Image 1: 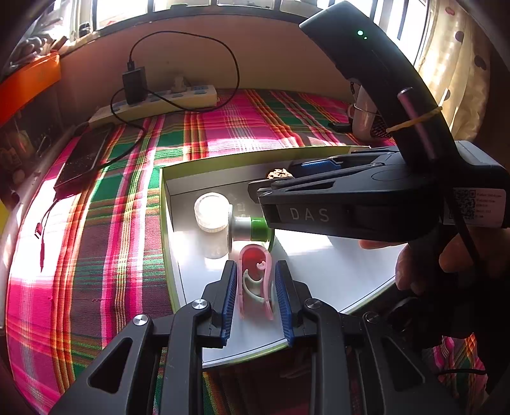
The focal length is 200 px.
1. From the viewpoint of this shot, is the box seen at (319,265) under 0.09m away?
no
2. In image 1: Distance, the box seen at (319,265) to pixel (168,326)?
Going straight from the box seen at (319,265) to pixel (168,326) covers 0.117m.
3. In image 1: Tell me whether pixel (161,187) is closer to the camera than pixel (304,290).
no
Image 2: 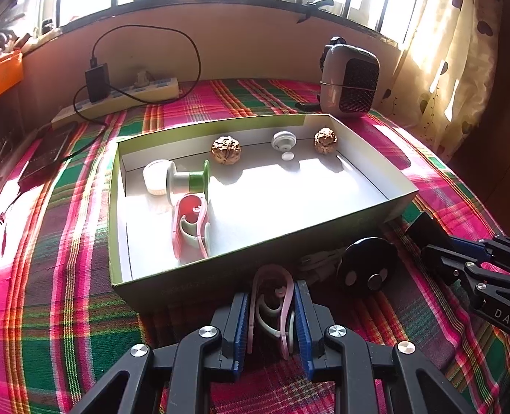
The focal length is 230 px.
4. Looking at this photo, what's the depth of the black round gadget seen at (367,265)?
The black round gadget seen at (367,265) has a depth from the camera of 0.125m.
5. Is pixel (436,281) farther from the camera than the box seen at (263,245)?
yes
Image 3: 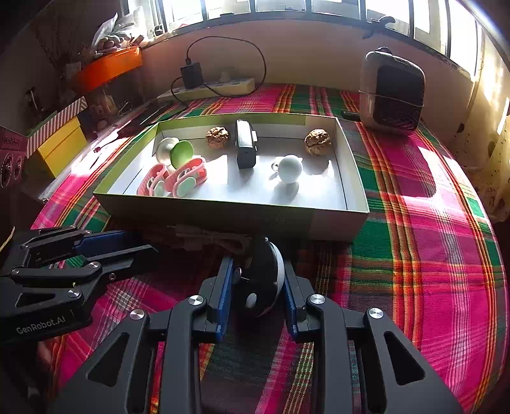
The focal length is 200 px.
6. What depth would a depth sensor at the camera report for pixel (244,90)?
The z-distance from the camera to pixel (244,90) is 0.371m.
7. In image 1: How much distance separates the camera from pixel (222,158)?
Measured from the camera, pixel (222,158) is 0.160m away.
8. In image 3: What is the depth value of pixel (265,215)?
The depth at pixel (265,215) is 0.125m.
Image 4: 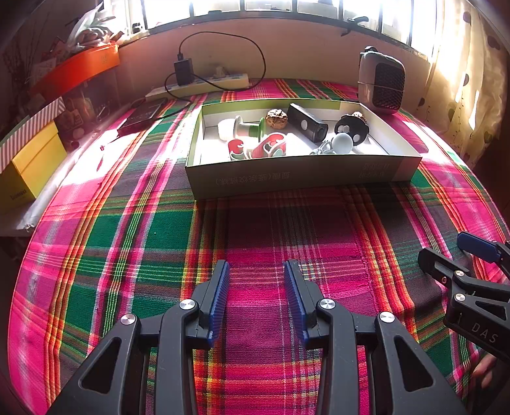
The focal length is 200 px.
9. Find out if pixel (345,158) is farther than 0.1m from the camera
yes
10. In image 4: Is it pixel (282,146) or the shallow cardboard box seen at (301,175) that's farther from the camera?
Between pixel (282,146) and the shallow cardboard box seen at (301,175), the more distant from the lens is pixel (282,146).
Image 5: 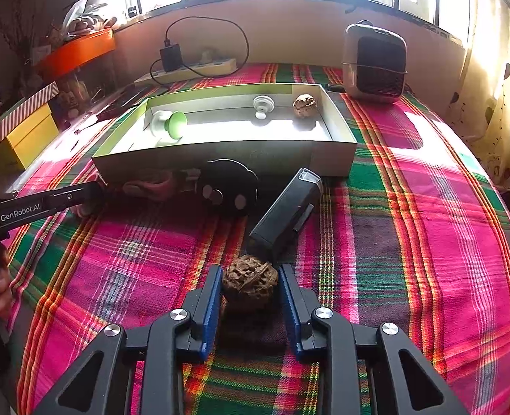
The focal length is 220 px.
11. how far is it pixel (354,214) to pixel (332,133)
A string stretched from pixel (354,214) to pixel (332,133) would measure 0.104m.
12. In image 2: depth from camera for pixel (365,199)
Looking through the camera, pixel (365,199) is about 0.202m away.
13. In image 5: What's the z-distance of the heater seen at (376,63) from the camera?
The heater seen at (376,63) appears at a camera distance of 0.254m.
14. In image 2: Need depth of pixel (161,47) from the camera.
Looking through the camera, pixel (161,47) is about 0.369m away.
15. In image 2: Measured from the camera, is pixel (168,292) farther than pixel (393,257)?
no
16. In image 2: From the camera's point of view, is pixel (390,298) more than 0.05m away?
yes
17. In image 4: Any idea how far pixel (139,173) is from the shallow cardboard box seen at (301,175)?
In the real scene, pixel (139,173) and the shallow cardboard box seen at (301,175) are separated by 0.178m, point to point.
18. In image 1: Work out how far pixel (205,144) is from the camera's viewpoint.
Relative to the camera, pixel (205,144) sits at a depth of 0.228m.
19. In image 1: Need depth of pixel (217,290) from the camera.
The image puts pixel (217,290) at a depth of 0.089m.
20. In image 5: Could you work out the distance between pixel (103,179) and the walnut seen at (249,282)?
The real-world distance between pixel (103,179) and the walnut seen at (249,282) is approximately 0.189m.
